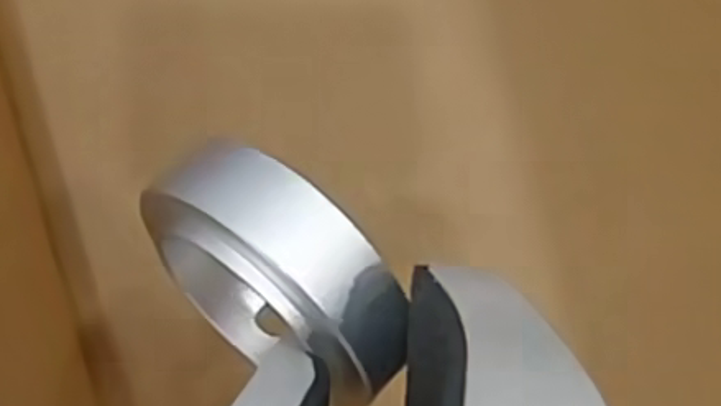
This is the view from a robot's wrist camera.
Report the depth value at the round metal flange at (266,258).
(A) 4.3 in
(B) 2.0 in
(A) 4.3 in
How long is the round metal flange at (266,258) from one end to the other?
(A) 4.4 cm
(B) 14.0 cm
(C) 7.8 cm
(A) 4.4 cm
